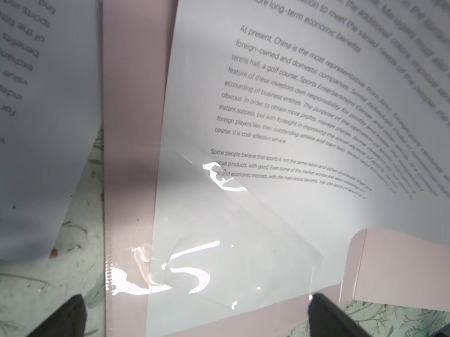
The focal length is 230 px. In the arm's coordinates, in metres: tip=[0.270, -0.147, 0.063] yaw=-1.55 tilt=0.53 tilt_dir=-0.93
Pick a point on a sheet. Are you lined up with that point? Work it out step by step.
Sheet: at (327, 81)
Going straight down, the gripper lands at: (157, 252)
Gap right in the picture ≈ 0.109 m
Gap up in the picture ≈ 0.100 m
Picture right, in the arm's axes = (cos(yaw), sin(yaw)) = (cos(-1.55), sin(-1.55)) = (0.021, -1.000)
Picture up, in the arm's axes = (-sin(yaw), cos(yaw)) = (1.000, 0.021)
Move = gap right × picture right + gap up × picture up = 0.109 × (0.021, -1.000) + 0.100 × (1.000, 0.021) = (0.102, -0.107) m
Target = tip + move = (0.270, -0.147) + (0.102, -0.107) = (0.372, -0.254) m
Distance to move = √(0.102² + (-0.107)²) = 0.148 m
Lined up (within 0.02 m)? 0.148 ≥ 0.02, so no
